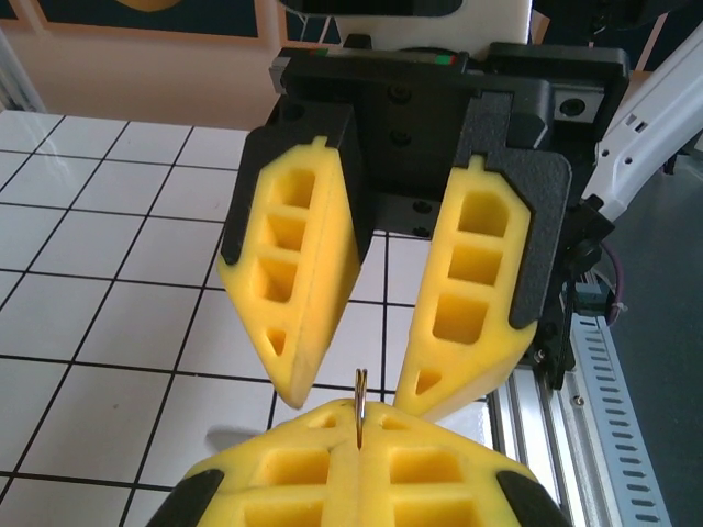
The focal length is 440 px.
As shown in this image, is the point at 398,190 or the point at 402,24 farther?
the point at 398,190

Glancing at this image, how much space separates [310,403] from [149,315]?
194 millimetres

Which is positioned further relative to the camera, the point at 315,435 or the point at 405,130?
the point at 405,130

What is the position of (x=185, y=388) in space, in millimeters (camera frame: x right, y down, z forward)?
(-154, 114, 405)

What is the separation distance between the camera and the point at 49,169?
58.6 cm

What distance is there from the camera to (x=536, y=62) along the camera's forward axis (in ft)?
0.371

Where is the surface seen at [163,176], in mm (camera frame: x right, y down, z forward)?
(-253, -122, 587)

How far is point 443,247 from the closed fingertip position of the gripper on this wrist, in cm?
4.3

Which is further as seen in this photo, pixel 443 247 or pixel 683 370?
pixel 683 370

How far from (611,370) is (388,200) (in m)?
0.399

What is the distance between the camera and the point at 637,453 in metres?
0.384

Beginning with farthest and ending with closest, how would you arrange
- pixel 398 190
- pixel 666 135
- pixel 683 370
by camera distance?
pixel 683 370 > pixel 666 135 > pixel 398 190

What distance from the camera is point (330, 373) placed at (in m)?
0.420

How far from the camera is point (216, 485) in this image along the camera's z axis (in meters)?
0.061

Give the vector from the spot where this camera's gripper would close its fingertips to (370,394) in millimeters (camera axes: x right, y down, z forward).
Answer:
(19, 87, 315)

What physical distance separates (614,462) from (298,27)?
0.631 metres

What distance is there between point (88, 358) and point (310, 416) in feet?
1.382

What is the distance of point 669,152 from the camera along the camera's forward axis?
0.345 m

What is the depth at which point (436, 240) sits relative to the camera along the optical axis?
0.099 meters

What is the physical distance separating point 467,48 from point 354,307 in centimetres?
36.4

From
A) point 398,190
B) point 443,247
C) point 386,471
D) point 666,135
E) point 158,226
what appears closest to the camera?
point 386,471

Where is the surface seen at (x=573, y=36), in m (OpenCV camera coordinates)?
(0.096, -0.098, 0.184)

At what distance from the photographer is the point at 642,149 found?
34.1 cm

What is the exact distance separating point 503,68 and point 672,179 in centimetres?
67.0

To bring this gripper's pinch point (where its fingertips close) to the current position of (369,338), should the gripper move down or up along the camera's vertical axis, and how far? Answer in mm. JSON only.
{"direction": "down", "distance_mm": 40}

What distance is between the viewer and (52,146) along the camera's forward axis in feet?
2.022

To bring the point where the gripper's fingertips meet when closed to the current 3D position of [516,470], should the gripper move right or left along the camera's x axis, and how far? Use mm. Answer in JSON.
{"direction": "right", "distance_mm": 24}
